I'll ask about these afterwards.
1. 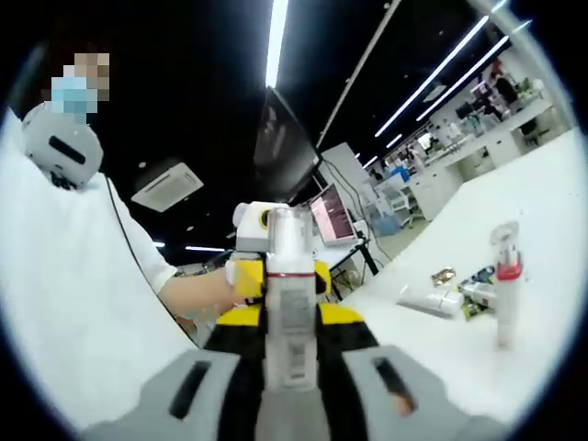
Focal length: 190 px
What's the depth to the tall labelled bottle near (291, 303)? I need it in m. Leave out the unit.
0.10
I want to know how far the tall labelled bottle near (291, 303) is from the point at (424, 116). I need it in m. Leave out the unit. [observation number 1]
6.36
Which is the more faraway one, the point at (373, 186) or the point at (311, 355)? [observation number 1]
point at (373, 186)
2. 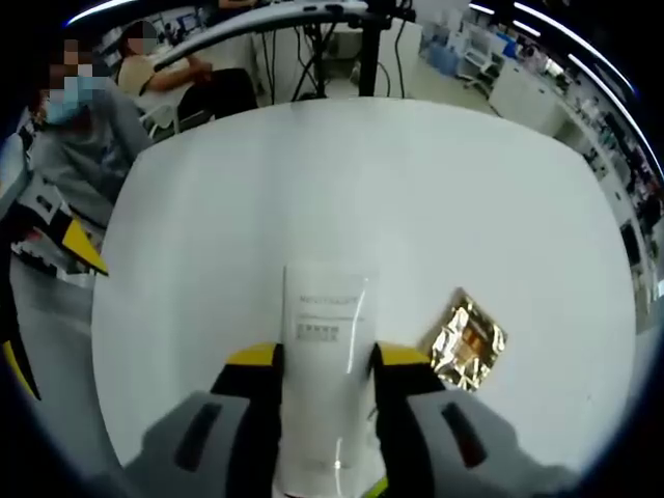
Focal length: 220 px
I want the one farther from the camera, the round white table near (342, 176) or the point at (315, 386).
round white table near (342, 176)
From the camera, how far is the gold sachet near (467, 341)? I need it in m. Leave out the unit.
0.12
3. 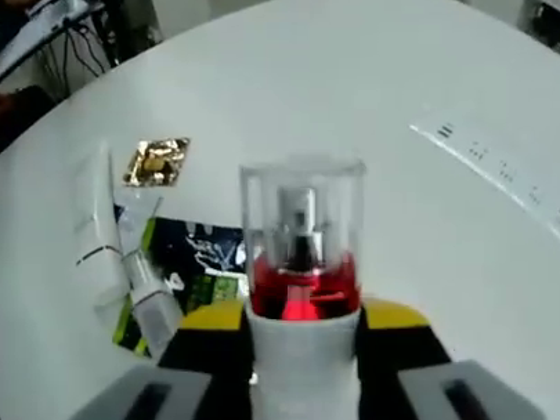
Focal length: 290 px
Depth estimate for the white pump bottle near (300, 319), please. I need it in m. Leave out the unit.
0.09
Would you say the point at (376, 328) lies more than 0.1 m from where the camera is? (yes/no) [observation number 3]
no
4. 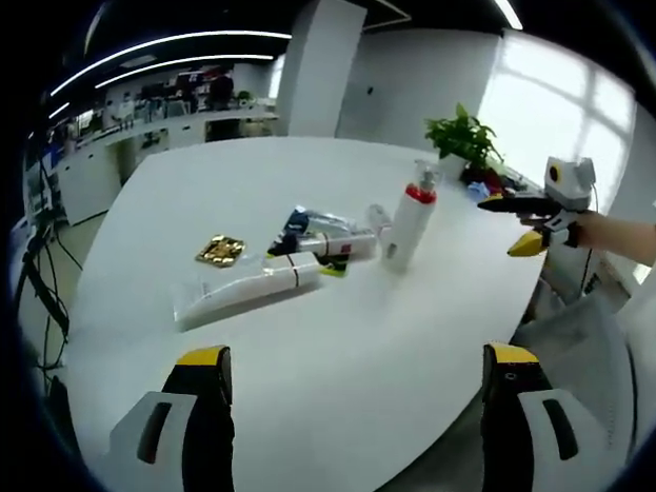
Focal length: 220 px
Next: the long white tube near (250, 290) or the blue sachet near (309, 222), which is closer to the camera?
long white tube
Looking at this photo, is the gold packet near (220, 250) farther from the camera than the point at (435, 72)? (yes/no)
no
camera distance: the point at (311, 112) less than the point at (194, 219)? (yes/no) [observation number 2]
no
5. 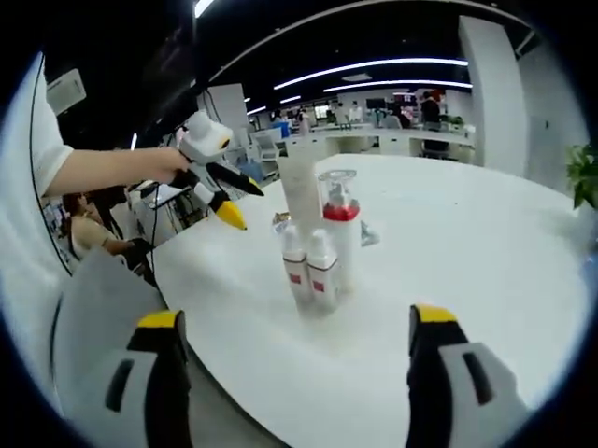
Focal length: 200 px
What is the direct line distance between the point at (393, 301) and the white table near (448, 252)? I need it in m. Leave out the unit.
0.16
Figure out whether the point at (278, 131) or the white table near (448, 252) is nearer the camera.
white table near (448, 252)
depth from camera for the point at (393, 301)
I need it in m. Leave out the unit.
0.23
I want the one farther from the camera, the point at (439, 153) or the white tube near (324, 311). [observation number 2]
point at (439, 153)
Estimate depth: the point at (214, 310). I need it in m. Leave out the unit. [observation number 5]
0.27
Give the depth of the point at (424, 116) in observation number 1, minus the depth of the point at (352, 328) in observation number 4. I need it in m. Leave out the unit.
3.82
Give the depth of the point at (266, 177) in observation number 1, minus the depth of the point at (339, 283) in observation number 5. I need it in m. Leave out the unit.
0.85
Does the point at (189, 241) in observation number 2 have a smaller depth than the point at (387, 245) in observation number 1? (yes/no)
yes
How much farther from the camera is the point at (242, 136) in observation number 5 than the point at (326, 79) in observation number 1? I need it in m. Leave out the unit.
1.32
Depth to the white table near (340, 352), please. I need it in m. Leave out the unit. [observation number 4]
0.21
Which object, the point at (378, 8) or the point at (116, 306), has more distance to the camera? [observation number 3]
point at (378, 8)
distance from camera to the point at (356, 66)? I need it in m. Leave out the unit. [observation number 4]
2.68
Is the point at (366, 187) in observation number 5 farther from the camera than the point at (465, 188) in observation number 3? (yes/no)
yes
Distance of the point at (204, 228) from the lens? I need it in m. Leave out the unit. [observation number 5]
0.56
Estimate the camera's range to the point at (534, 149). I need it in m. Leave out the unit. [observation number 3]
0.24
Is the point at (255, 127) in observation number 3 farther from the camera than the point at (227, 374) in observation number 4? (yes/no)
yes
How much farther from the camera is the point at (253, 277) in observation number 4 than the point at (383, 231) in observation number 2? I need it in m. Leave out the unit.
0.09
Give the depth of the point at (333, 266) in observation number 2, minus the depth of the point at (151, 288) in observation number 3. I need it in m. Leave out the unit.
-0.03
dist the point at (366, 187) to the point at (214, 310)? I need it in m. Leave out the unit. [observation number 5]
0.55
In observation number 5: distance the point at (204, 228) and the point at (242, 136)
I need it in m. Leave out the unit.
3.68
